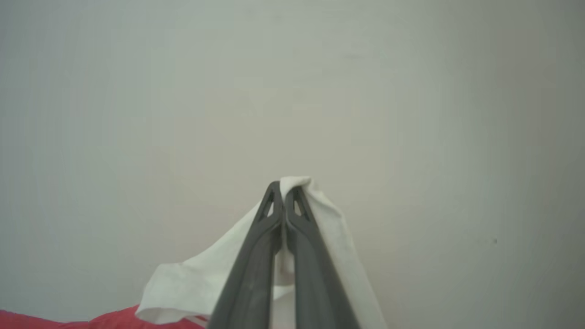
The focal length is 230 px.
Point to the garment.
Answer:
[191, 283]

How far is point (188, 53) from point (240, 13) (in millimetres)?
108

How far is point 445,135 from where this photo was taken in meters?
0.329

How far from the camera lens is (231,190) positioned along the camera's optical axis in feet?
1.214

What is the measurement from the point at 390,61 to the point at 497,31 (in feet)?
0.517

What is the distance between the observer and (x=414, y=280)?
35.5cm

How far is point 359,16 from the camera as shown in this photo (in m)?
0.339

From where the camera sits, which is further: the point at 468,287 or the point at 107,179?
the point at 107,179

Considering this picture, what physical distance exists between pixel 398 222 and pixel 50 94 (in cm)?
64.4

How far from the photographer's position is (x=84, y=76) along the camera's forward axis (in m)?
0.377

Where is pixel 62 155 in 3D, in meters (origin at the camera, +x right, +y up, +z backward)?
(-0.408, 0.047, -0.378)

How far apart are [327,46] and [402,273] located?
0.380 m

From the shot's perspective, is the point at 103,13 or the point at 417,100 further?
the point at 103,13

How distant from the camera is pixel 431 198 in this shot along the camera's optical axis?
340 mm

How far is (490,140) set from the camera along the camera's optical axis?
314 mm

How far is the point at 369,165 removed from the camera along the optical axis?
1.165 ft

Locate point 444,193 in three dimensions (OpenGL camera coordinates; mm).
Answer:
(231, -17, -335)

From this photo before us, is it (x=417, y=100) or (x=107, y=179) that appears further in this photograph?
(x=107, y=179)
